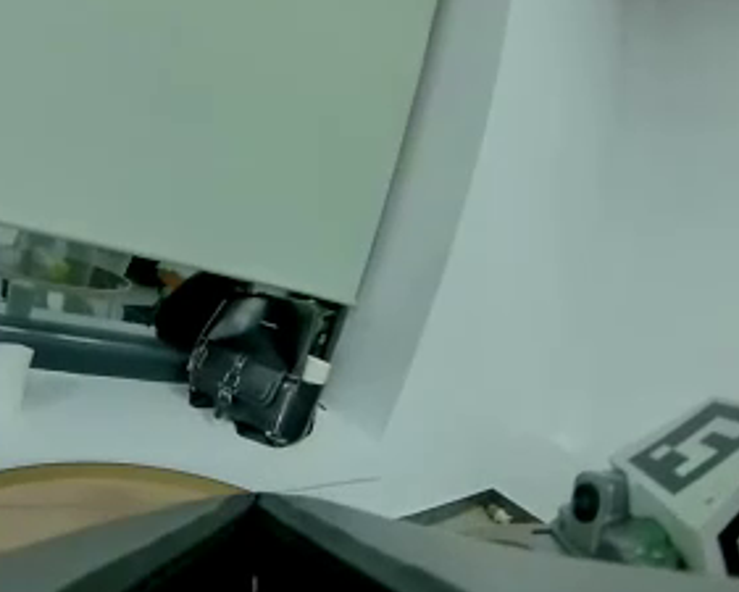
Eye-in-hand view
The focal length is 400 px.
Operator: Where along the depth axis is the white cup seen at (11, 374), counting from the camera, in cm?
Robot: 44.0
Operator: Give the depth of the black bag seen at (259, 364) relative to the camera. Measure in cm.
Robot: 73.9
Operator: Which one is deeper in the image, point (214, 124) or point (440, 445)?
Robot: point (440, 445)
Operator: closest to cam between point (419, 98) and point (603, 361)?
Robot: point (419, 98)
